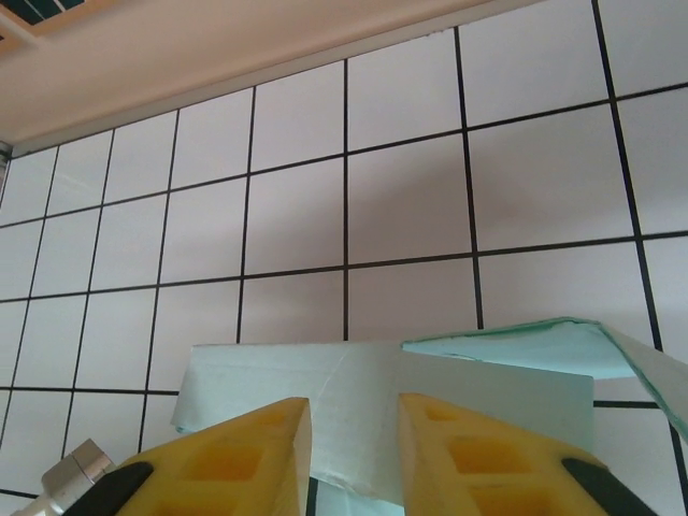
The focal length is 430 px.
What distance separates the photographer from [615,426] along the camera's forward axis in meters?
0.247

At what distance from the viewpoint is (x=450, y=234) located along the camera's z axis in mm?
313

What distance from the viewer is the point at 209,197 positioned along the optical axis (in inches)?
16.37

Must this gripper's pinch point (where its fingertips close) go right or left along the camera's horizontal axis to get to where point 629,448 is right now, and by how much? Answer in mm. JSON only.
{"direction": "right", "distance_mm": 162}

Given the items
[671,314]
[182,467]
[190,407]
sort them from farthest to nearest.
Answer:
[671,314], [190,407], [182,467]

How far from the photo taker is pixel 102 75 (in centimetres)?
47.0

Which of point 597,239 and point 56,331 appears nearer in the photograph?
point 597,239

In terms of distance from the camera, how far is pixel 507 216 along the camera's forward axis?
30.0cm

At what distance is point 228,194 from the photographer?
40.7 cm

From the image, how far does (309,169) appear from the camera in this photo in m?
0.377

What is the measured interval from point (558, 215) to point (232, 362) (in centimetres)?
23.1

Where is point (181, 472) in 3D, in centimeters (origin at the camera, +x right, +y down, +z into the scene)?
(-2.4, 3.1, 6.2)

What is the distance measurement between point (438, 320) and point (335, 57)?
26.2cm

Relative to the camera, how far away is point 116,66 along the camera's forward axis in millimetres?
454

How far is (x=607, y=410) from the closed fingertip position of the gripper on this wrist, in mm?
227

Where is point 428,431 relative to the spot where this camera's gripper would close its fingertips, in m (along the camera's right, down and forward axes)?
(0.012, -0.005, -0.020)

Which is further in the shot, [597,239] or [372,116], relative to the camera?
[372,116]

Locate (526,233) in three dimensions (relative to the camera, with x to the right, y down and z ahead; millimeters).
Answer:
(126, -20, 292)

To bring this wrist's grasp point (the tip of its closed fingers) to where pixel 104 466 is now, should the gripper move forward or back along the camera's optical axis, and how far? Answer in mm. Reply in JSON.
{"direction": "forward", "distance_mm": 80}

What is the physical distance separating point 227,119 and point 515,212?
0.970 feet

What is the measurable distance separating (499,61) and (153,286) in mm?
369

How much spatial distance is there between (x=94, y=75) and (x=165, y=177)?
151mm

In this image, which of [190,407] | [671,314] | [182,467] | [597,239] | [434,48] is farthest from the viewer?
[434,48]

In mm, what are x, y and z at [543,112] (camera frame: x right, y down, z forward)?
(146, -109, 307)

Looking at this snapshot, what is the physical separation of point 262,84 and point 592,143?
0.994ft

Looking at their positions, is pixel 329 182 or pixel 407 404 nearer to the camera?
pixel 407 404

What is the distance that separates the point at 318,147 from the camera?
0.379 meters
